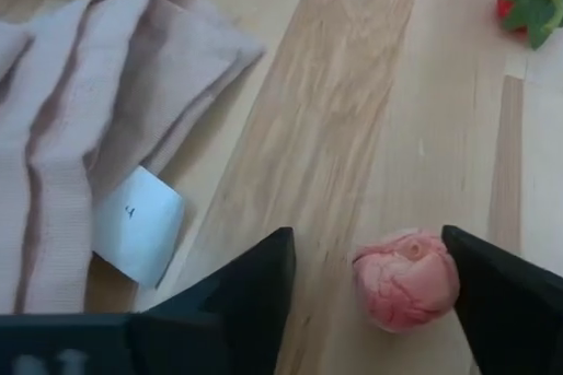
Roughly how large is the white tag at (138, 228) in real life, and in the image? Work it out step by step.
Actual size ≈ 2.5 cm
Opposite edges: (113, 264), (169, 187)
Size in pixels = √((169 − 113)² + (264 − 187)²) = 95 px
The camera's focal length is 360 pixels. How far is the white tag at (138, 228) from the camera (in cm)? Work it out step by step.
Depth = focal length × actual size ÷ size in pixels = 360 × 2.5 ÷ 95 = 9.5 cm
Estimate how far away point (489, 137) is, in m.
0.134
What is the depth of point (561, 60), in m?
0.153
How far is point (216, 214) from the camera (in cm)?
11.1
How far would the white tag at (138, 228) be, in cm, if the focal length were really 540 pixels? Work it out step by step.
Depth = focal length × actual size ÷ size in pixels = 540 × 2.5 ÷ 95 = 14.2 cm
